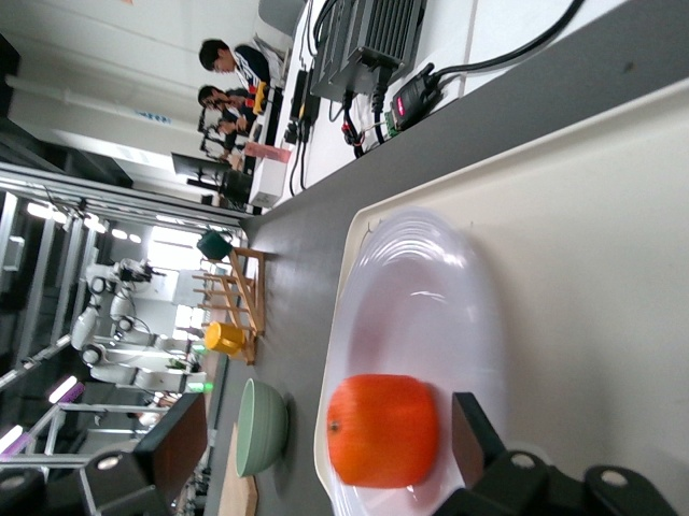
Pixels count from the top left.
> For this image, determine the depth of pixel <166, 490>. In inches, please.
Looks like 5 in.
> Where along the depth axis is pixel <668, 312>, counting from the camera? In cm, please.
About 15 cm from the camera.
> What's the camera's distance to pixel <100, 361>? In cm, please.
Close to 242 cm.
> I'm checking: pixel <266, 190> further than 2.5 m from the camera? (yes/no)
no
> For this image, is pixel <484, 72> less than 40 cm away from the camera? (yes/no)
yes
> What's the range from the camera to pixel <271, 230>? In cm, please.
Maybe 109 cm.
